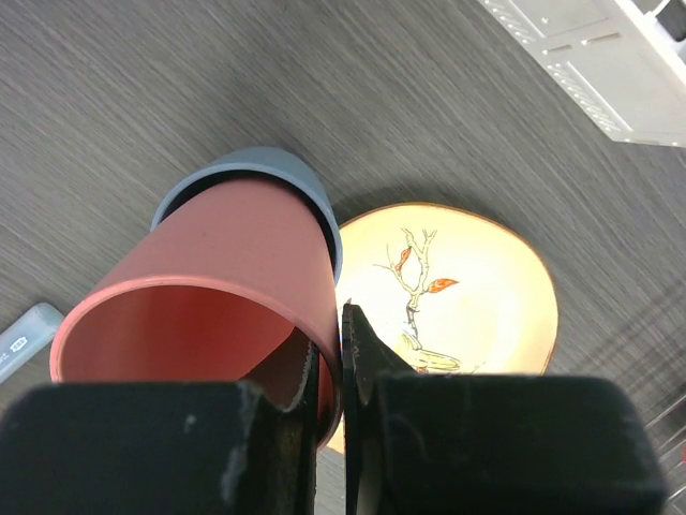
Query: Depth of pixel <377, 406> from the viewer? Give it in millimeters.
Result: Roughly 41 millimeters.
Query: what is distance of pixel <592, 192> to the camera
Give it in millimeters.
Result: Roughly 287 millimeters.
Query: Quick one: depth of pixel <650, 179>? Give it in millimeters.
Result: Roughly 287 millimeters.
Query: How far is pixel <570, 309> from where the picture was taken? Give it in millimeters.
Result: Roughly 317 millimeters.
Query: From the camera, how far is pixel <620, 307>? Give it in millimeters.
Result: Roughly 320 millimeters.
Query: What's the camera's distance to pixel <167, 350>? Give it in millimeters.
Result: Roughly 152 millimeters.
Query: Is pixel <95, 237> at less than 190 millimeters from the camera?
Result: No.
Query: How much distance lies between pixel <377, 406> and pixel <95, 237>, point to point? Give it in millimeters.
Result: Roughly 281 millimeters.
